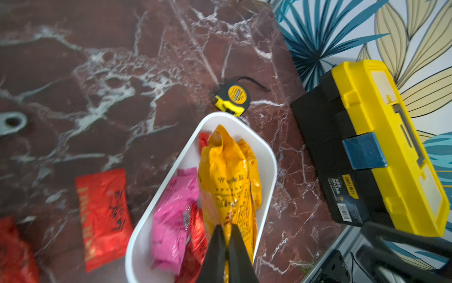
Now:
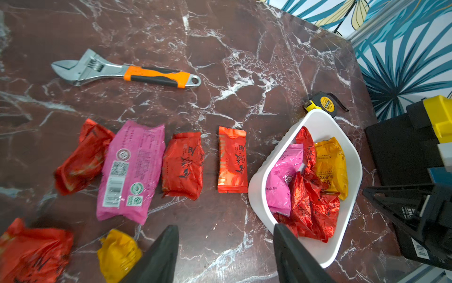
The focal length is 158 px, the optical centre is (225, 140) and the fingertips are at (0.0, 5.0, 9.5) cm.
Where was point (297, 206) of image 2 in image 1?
[198, 246]
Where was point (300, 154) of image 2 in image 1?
[193, 181]
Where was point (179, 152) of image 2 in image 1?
out of view
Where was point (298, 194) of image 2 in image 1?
[196, 233]
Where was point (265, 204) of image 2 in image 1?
[131, 275]
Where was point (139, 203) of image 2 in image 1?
out of view
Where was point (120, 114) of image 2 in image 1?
out of view
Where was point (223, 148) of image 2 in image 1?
[85, 207]
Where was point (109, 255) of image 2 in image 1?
out of view
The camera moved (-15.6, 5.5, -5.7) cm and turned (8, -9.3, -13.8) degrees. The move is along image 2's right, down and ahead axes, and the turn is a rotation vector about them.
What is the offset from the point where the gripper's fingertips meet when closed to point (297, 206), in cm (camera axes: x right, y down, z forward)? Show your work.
In image 1: (198, 246)
Lens distortion: small
Corrected for the turn = (198, 246) rotated by (-8, 9.3, 13.8) degrees = (193, 270)
Disparity in x = 193 − 297 = -104 px
Pixels from centre = 193 − 225 = -32 px
Depth = (focal length × move right − pixels from centre × move ahead) / disparity = (158 × (-15.6) − (-32) × (-5.7)) / (-104) = (-2464.8 − 182.4) / (-104) = -2647.2 / (-104) = 25.5 cm
Right of the camera ≈ 11.6 cm
Down from the camera ≈ 9.8 cm
Offset = (right, down, depth) − fingertips = (11.6, 9.8, 25.5) − (0.0, 5.0, 9.5) = (11.6, 4.8, 16.0) cm
Between the fingers? no
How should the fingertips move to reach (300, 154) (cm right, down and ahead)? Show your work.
In image 1: (193, 181)
Lens distortion: small
Corrected for the turn = (193, 181) rotated by (-8, 9.3, 13.8) degrees = (206, 198)
Disparity in x = 206 − 300 = -94 px
Pixels from centre = 206 − 225 = -19 px
Depth = (focal length × move right − pixels from centre × move ahead) / disparity = (158 × (-15.6) − (-19) × (-5.7)) / (-94) = (-2464.8 − 108.3) / (-94) = -2573.1 / (-94) = 27.4 cm
Right of the camera ≈ 13.0 cm
Down from the camera ≈ 2.1 cm
Offset = (right, down, depth) − fingertips = (13.0, 2.1, 27.4) − (0.0, 5.0, 9.5) = (13.0, -2.9, 17.9) cm
Between the fingers? no
